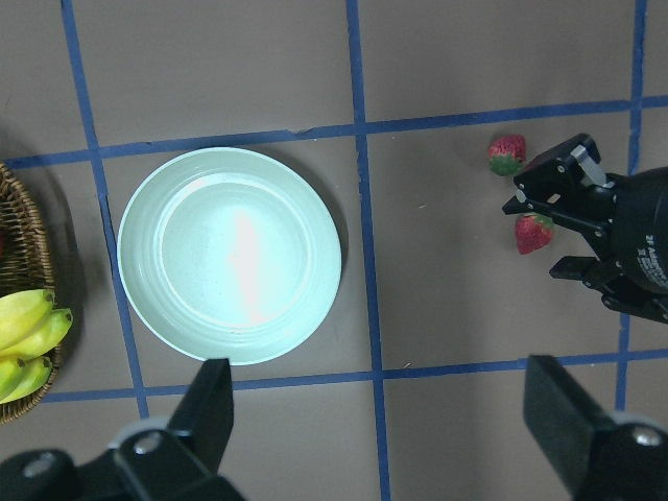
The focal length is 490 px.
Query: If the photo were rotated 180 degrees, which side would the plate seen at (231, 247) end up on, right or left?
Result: right
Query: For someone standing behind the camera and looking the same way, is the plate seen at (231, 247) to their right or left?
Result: left
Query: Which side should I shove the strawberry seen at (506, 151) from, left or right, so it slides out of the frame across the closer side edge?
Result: left
